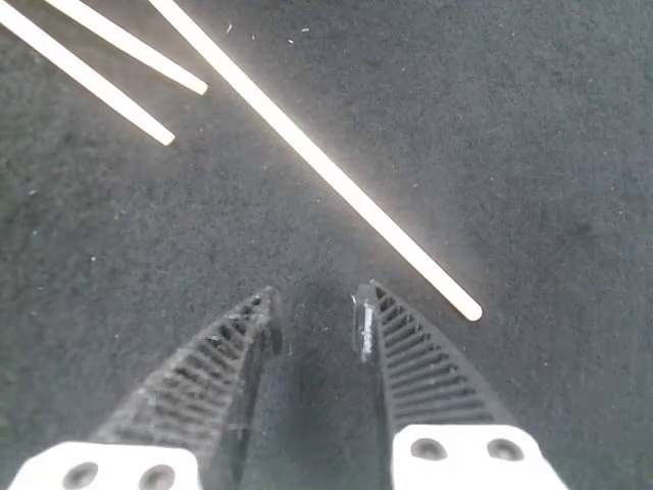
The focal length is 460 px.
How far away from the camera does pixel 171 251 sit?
146 mm

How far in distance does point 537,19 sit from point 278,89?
0.372ft

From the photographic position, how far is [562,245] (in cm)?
17.0

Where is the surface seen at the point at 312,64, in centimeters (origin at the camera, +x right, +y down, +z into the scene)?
(-0.3, -6.4, 16.8)

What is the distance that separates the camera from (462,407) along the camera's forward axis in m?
0.090

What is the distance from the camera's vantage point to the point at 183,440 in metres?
0.085

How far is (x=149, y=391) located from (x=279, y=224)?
7.2 centimetres

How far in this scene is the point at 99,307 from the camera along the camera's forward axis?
0.456ft

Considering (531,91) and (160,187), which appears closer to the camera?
(160,187)

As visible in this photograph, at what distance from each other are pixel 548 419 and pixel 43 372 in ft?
0.521

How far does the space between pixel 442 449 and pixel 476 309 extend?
89 millimetres

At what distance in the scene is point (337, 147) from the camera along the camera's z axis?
0.535 feet

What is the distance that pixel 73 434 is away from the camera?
131mm

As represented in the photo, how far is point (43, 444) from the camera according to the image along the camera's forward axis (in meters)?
0.129

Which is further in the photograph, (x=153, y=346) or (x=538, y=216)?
(x=538, y=216)

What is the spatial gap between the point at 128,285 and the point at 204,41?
0.287 feet

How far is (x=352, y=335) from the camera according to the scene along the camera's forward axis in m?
0.150

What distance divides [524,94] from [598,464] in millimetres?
136

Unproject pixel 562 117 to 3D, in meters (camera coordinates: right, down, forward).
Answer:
(0.095, -0.048, 0.182)

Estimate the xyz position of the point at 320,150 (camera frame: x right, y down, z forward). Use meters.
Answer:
(0.000, -0.032, 0.162)

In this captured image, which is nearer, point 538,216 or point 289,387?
point 289,387
